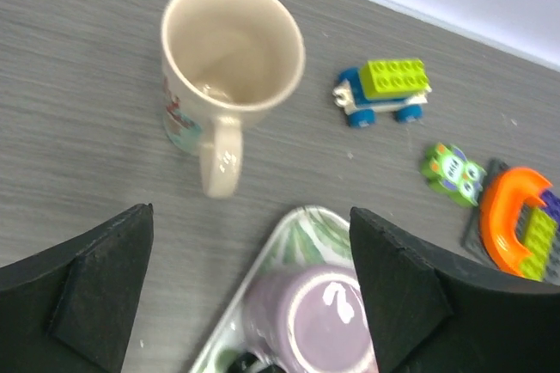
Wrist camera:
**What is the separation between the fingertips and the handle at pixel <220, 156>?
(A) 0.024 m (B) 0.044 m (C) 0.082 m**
C

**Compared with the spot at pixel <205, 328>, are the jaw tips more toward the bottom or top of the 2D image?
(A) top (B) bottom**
A

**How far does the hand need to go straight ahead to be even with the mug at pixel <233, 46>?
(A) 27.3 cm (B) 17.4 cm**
B

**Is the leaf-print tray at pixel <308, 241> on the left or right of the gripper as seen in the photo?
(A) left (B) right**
B

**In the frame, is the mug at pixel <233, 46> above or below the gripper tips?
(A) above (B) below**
A

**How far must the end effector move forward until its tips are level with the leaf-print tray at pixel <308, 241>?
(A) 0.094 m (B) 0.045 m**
A

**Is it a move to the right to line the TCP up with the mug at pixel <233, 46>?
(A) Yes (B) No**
B

